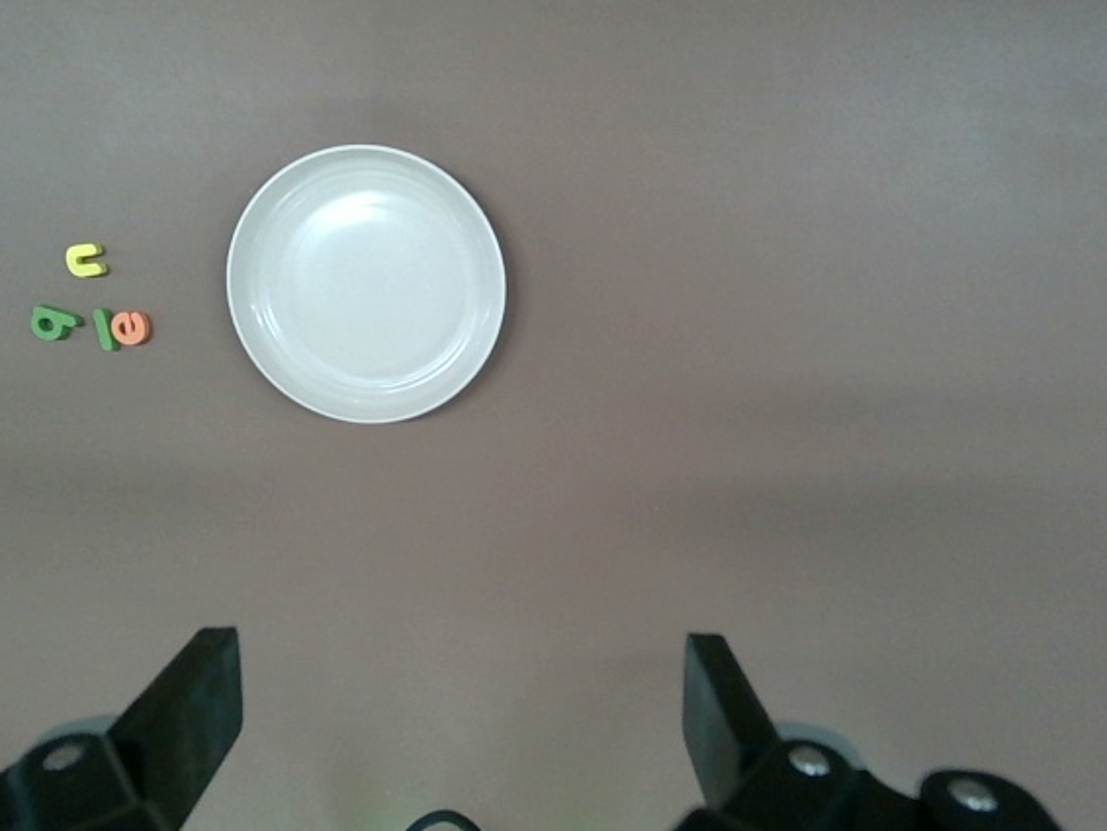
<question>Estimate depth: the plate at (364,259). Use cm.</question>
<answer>55.5 cm, roughly.</answer>
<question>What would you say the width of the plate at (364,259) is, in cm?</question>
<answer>Best guess: 19.7 cm.</answer>
